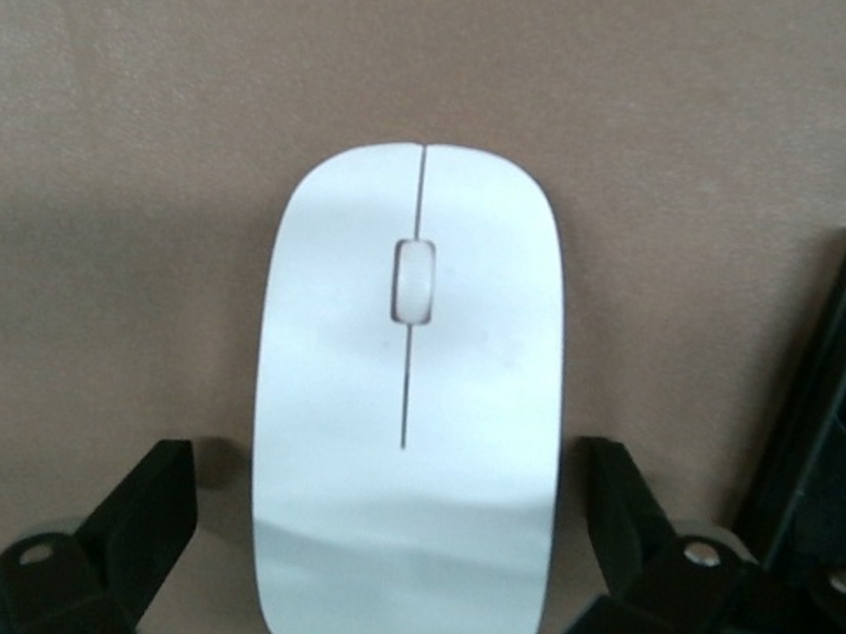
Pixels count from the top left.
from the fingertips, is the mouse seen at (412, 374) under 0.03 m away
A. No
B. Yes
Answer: A.
